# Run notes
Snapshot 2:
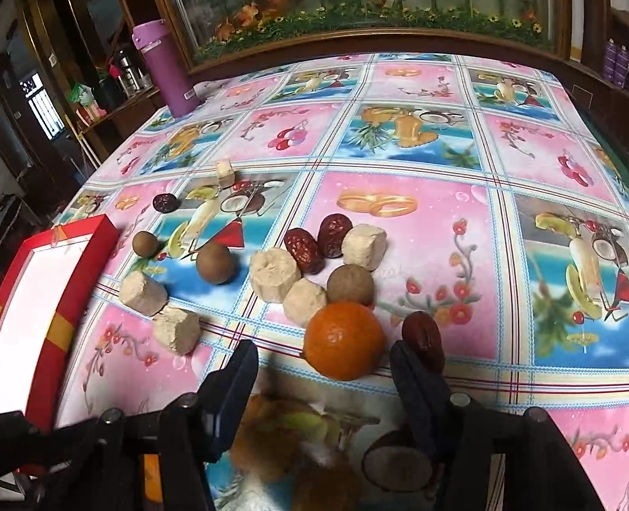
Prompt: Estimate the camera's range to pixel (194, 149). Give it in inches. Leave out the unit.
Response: 12.4

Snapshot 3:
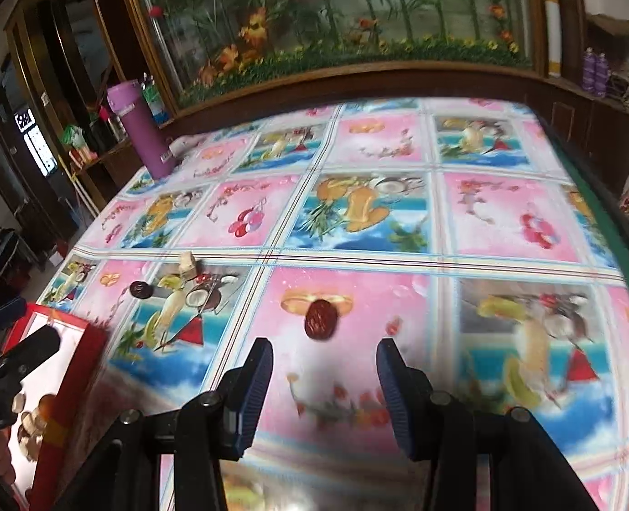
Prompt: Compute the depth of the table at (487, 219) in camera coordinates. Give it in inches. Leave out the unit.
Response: 8.5

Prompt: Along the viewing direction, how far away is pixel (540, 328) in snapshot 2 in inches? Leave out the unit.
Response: 4.2

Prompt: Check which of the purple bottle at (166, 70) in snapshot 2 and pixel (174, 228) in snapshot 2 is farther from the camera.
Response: purple bottle at (166, 70) in snapshot 2

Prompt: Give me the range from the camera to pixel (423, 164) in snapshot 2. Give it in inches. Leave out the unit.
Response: 7.9

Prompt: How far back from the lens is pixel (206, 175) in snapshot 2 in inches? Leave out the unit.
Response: 10.2

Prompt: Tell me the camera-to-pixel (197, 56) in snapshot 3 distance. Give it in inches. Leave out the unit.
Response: 41.4

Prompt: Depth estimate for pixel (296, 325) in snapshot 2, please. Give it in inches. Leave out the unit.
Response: 5.6

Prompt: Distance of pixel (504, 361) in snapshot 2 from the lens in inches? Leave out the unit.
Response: 4.1

